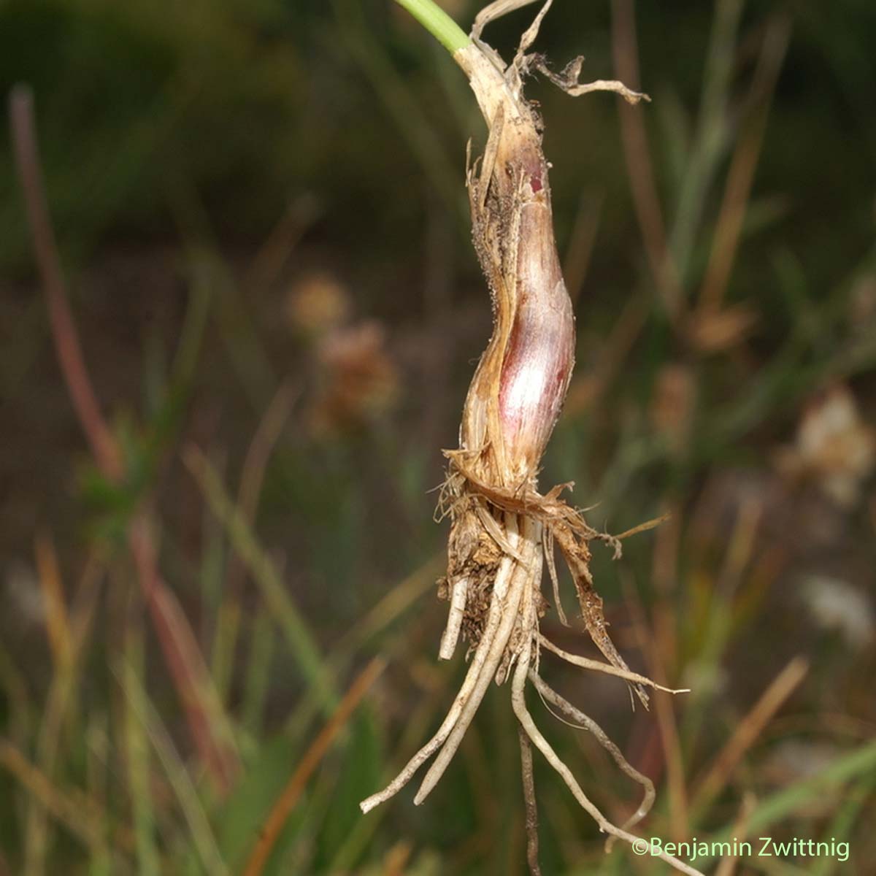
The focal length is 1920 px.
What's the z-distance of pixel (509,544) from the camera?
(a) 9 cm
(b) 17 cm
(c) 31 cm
(b) 17 cm

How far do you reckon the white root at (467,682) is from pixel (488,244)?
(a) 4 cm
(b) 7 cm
(a) 4 cm

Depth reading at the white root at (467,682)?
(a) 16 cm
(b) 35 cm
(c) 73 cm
(a) 16 cm

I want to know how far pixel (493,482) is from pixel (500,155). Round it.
3 cm

